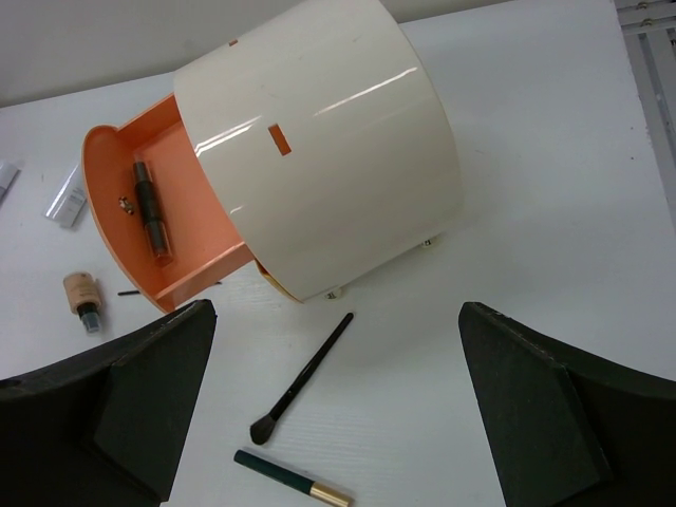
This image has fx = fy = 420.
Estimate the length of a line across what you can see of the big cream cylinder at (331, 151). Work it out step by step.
True size ~ 21.2 cm
Edges: (263, 26), (389, 258)
Size in the image = sqrt((389 - 263)**2 + (258 - 26)**2) = 264 px
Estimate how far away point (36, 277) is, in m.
0.64
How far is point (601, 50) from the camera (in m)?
0.50
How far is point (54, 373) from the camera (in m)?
0.08
